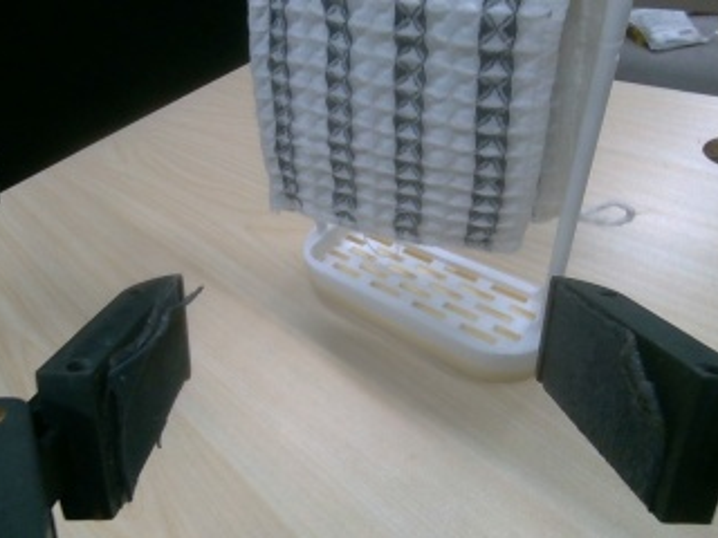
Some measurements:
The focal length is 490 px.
- the surface at (x=714, y=335) / the surface at (x=97, y=456) distance (centimeters): 31
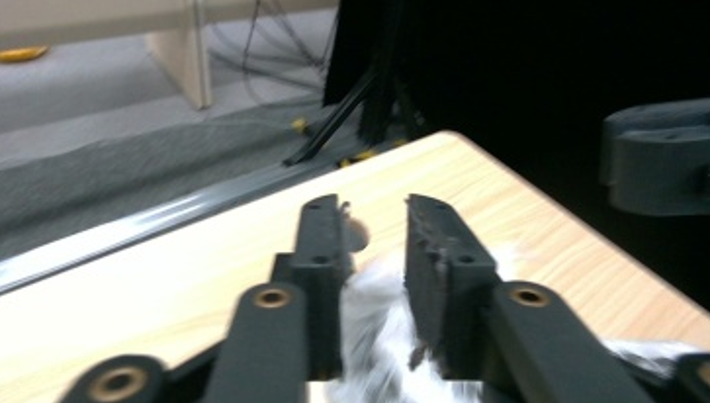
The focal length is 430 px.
- the surface at (x=622, y=284) / the surface at (x=665, y=333) distance (centimeters): 5
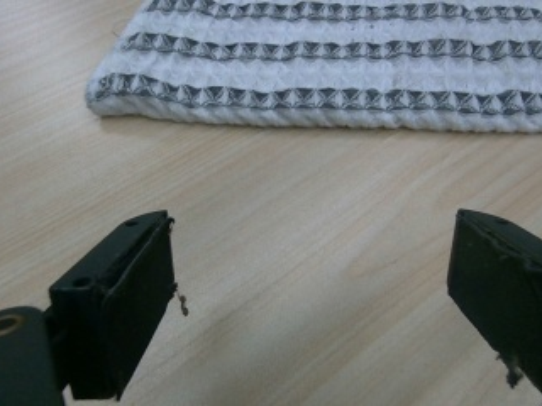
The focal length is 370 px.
- the surface at (x=60, y=188) / the surface at (x=354, y=153) distance (centimeters): 12
